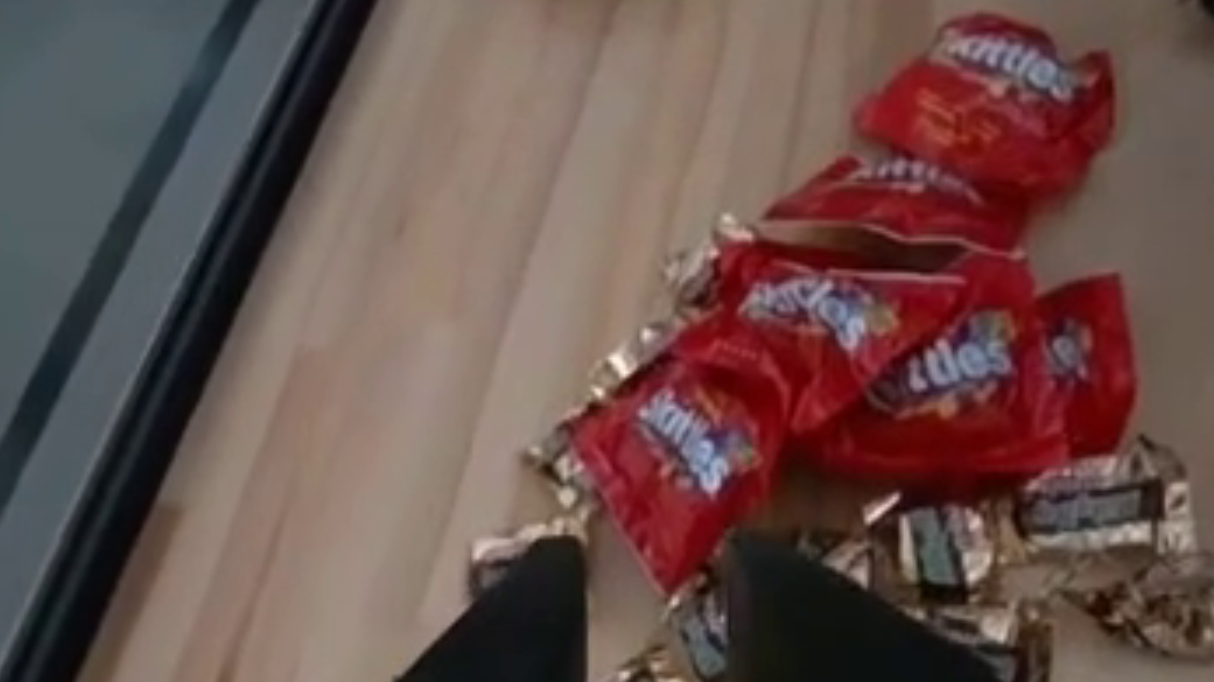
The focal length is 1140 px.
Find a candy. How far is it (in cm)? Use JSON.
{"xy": [991, 106], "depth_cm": 40.4}
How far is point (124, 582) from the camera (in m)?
0.445
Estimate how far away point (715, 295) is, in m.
0.397
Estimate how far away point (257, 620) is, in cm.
41.8
